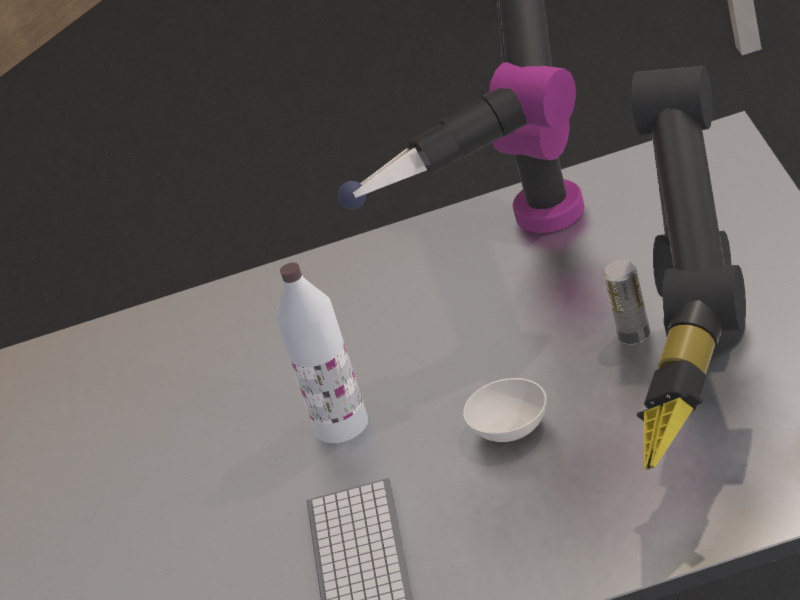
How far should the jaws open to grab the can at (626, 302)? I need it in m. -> 0.05 metres or so.
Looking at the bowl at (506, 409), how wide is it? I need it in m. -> Close to 0.13 metres.
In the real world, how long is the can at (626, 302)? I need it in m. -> It's 0.14 metres long.
